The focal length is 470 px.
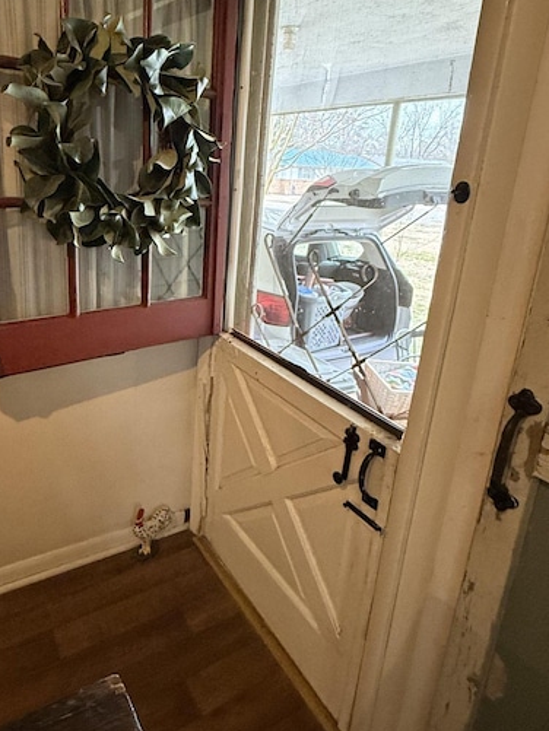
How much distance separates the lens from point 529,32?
0.76 metres

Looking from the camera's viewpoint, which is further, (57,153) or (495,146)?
(57,153)

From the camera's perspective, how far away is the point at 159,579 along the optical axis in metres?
1.83

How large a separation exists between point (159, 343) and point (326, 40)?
102 cm

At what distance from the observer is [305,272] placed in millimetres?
1438

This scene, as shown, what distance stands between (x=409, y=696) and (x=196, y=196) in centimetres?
134

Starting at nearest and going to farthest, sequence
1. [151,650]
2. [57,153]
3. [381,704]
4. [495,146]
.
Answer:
[495,146], [57,153], [381,704], [151,650]

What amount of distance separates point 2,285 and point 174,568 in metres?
1.26

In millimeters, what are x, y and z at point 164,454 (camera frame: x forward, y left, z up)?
(1877, 453, -338)

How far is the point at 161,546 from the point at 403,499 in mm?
1225

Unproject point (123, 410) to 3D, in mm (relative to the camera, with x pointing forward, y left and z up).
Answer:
(1686, 563, -154)

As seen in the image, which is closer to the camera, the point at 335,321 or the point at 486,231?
the point at 486,231

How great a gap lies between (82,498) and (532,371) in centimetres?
151

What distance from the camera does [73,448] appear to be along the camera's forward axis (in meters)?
1.63

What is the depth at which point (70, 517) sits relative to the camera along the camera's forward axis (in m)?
1.74

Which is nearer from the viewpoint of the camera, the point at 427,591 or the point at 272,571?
the point at 427,591

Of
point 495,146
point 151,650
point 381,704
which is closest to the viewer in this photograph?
point 495,146

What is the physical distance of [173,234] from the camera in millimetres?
1335

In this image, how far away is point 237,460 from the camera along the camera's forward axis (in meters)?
1.75

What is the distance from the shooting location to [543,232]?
824 millimetres

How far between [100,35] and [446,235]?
0.92m

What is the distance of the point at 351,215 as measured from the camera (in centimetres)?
128

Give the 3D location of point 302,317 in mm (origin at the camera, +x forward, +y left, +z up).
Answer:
(1475, -76, 162)
